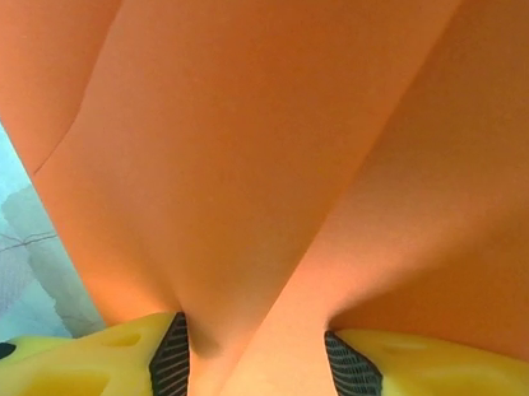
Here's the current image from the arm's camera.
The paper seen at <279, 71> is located 0.054 meters from the end effector's fingertips.
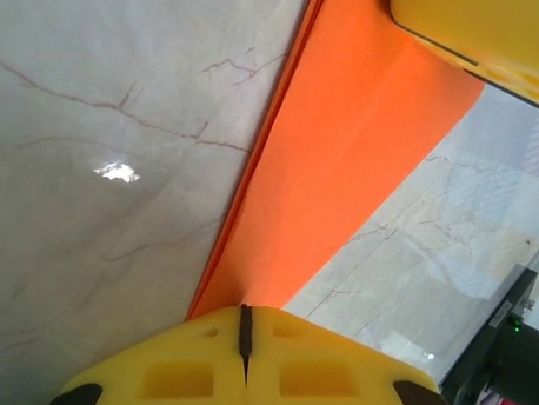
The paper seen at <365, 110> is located 0.054 meters from the end effector's fingertips.
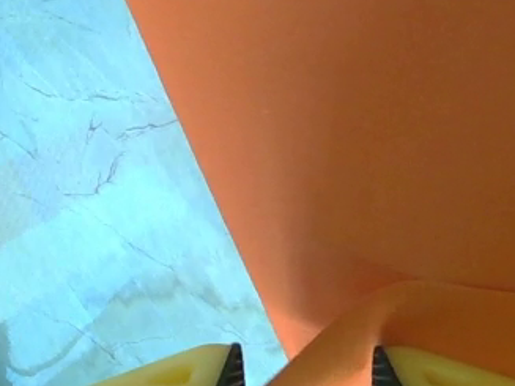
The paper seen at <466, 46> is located 0.057 meters from the end effector's fingertips.
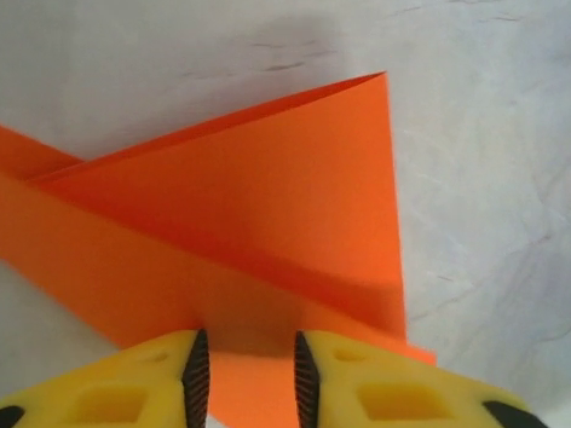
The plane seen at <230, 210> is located 0.029 meters from the end effector's fingertips.
